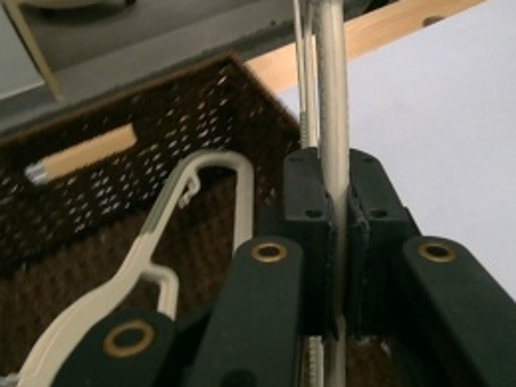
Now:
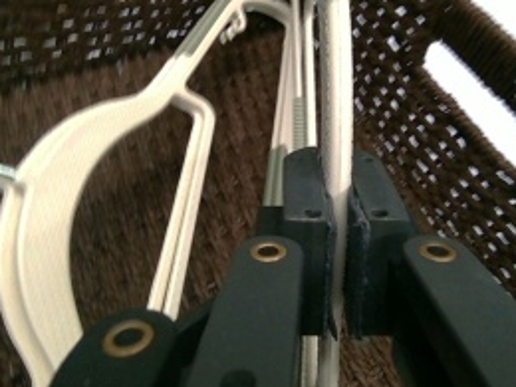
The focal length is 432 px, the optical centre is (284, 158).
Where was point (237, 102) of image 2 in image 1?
[201, 250]
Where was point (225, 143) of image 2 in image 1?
[193, 293]
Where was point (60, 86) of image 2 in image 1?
[54, 261]
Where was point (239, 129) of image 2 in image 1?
[205, 277]
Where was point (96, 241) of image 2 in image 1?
out of view
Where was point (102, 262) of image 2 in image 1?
out of view
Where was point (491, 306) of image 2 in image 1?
on the gripper
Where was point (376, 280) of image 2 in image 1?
on the gripper
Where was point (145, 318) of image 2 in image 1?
on the gripper
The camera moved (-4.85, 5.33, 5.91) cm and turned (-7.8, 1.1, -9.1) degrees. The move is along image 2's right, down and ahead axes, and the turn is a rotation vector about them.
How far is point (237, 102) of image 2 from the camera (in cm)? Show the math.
In image 1: (201, 250)
Lens distortion: small
Corrected for the turn = (201, 250) rotated by (7.8, -1.1, 9.1) degrees = (185, 176)
Shift in y = 176 - 102 = 74 px
Pixels from centre = 176 - 158 = 18 px
Depth = (focal length * move down - pixels from centre * move ahead) / shift = (432 * 5.33 - 18 * 5.91) / 74 = (2302.56 - 106.38) / 74 = 2196.18 / 74 = 29.7 cm
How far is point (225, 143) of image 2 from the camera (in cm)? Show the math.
In image 1: (193, 293)
Lens distortion: small
Corrected for the turn = (193, 293) rotated by (7.8, -1.1, 9.1) degrees = (172, 215)
Shift in y = 215 - 143 = 72 px
Pixels from centre = 215 - 158 = 57 px
Depth = (focal length * move down - pixels from centre * move ahead) / shift = (432 * 5.33 - 57 * 5.91) / 72 = (2302.56 - 336.87) / 72 = 1965.69 / 72 = 27.3 cm
